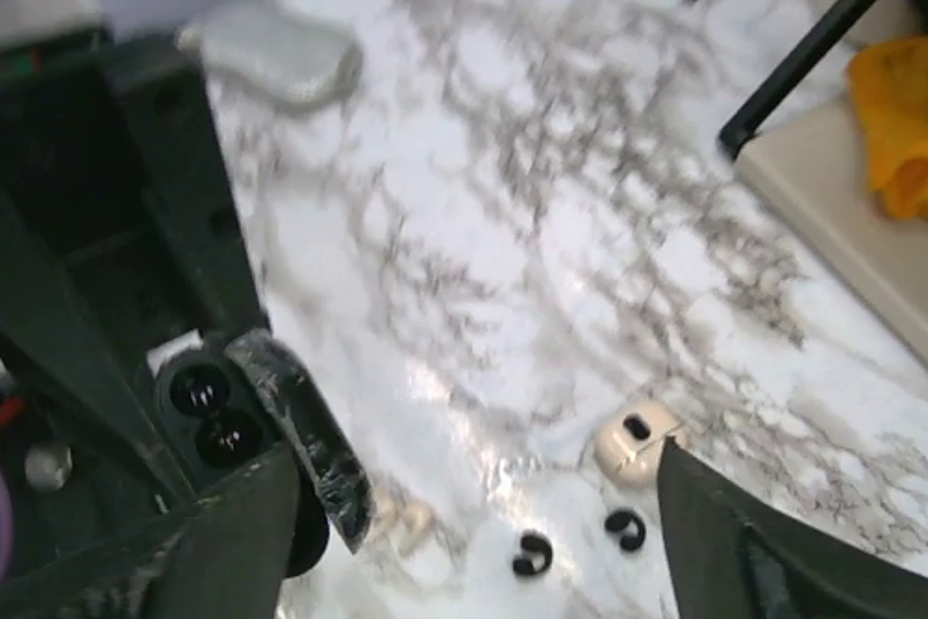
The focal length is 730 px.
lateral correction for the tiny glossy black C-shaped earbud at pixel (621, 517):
Right.
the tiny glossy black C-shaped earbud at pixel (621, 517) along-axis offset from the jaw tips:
5.3 inches.
